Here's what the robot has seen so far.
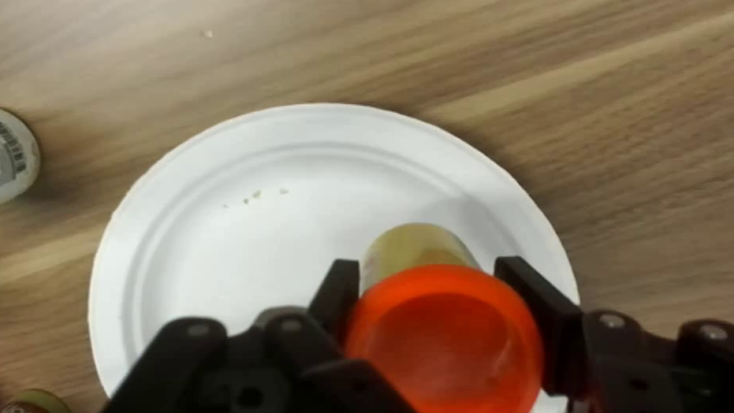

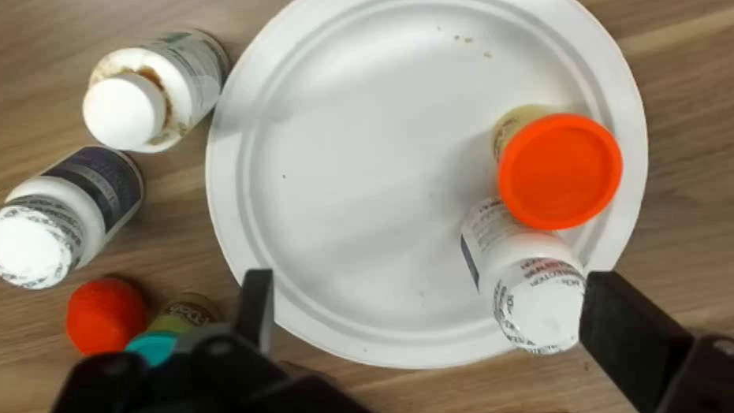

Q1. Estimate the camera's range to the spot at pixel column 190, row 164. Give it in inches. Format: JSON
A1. {"result_in": 12.2}

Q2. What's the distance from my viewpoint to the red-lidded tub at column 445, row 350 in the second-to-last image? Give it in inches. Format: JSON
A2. {"result_in": 5.8}

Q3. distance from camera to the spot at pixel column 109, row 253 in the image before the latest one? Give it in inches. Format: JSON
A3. {"result_in": 10.2}

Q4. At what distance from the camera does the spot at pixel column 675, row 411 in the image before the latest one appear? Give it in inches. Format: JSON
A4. {"result_in": 3.7}

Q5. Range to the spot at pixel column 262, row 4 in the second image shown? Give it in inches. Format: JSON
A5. {"result_in": 11.0}

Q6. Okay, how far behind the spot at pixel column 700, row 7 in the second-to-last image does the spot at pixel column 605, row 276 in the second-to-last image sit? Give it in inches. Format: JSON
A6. {"result_in": 1.5}

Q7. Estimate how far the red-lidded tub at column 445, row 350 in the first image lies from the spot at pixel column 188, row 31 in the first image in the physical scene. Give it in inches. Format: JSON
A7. {"result_in": 6.6}

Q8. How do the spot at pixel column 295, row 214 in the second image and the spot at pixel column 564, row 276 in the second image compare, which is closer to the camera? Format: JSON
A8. {"result": "spot at pixel column 564, row 276 in the second image"}

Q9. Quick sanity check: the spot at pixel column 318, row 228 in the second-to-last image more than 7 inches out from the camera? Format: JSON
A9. {"result": true}

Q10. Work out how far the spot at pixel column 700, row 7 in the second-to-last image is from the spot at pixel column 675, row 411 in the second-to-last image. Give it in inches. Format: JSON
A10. {"result_in": 7.4}

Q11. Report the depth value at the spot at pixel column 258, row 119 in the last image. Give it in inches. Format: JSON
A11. {"result_in": 11.2}

